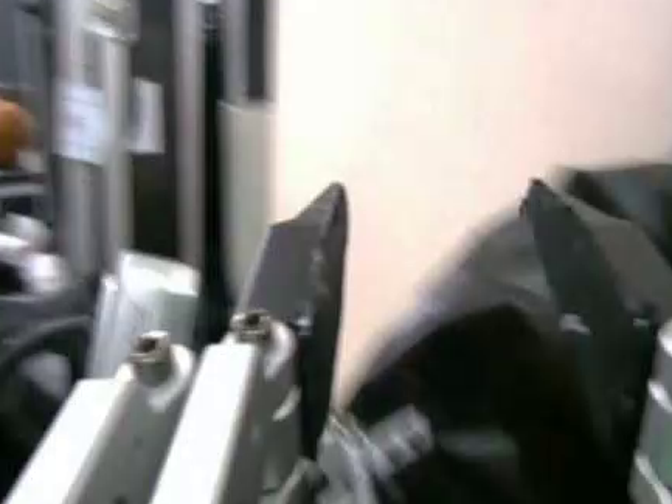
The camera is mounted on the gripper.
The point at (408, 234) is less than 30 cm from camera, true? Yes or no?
no

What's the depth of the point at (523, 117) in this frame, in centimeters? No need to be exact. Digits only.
41

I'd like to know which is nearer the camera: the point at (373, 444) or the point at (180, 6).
point at (373, 444)

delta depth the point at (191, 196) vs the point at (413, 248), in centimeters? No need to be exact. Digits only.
63

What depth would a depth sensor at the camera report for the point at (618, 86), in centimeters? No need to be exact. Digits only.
35

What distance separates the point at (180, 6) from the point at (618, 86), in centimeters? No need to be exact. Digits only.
101

